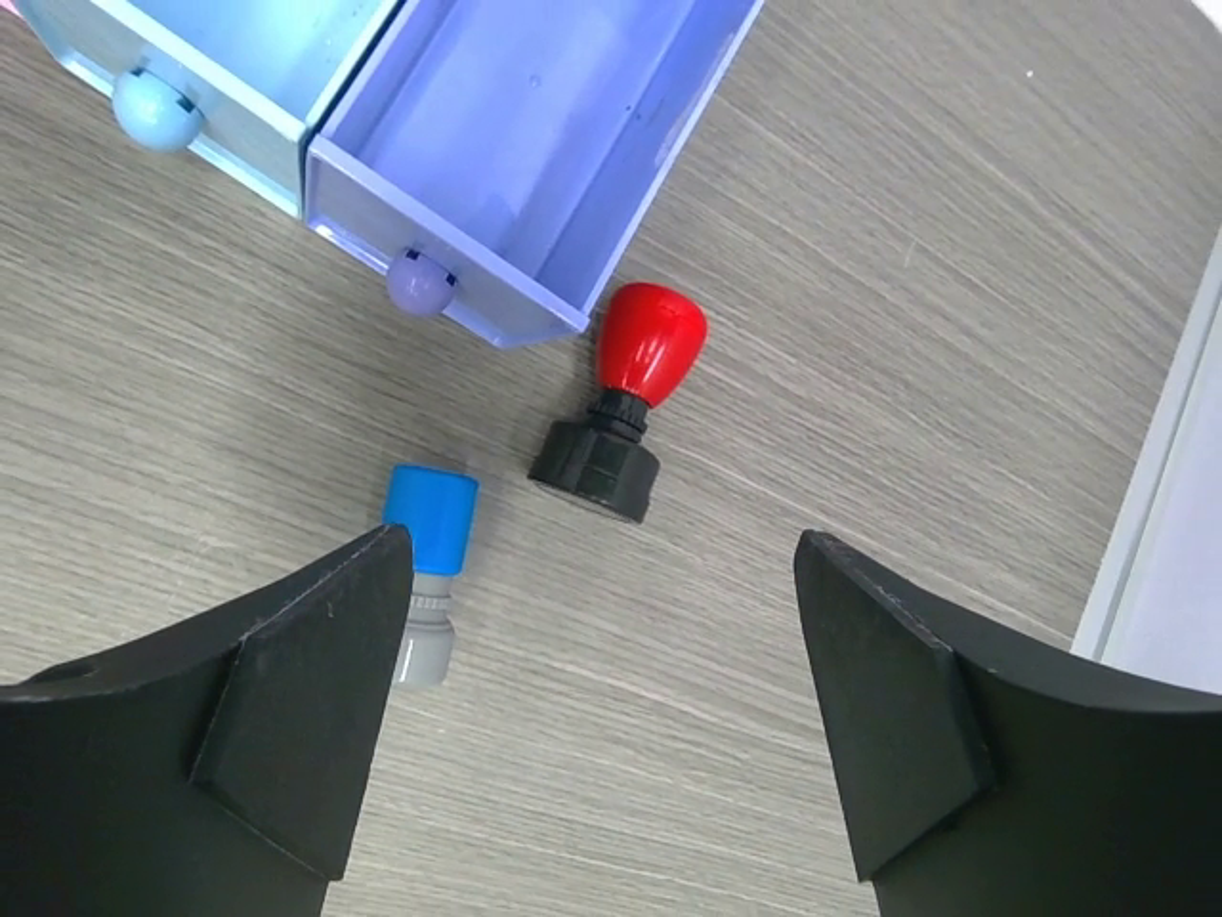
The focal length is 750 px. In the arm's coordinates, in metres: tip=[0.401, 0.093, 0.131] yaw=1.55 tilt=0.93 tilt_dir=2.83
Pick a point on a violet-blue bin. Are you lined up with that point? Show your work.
Violet-blue bin: pixel (499, 148)
Going straight down, the gripper lands at: (484, 509)
Error right in the image ≈ 0.001 m
Error up in the image ≈ 0.121 m
Image right, in the arm's axes = (cos(yaw), sin(yaw)) = (cos(1.55), sin(1.55)) = (0.021, 1.000)
Image up, in the arm's axes = (-sin(yaw), cos(yaw)) = (-1.000, 0.021)
Move = error right · image right + error up · image up = 0.001 · (0.021, 1.000) + 0.121 · (-1.000, 0.021) = (-0.121, 0.004) m
Goal = tip + move = (0.401, 0.093) + (-0.121, 0.004) = (0.280, 0.097) m
Length of the move = √((-0.121)² + 0.004²) = 0.121 m
Lined up (within 0.02 m)? 0.121 ≥ 0.02, so no
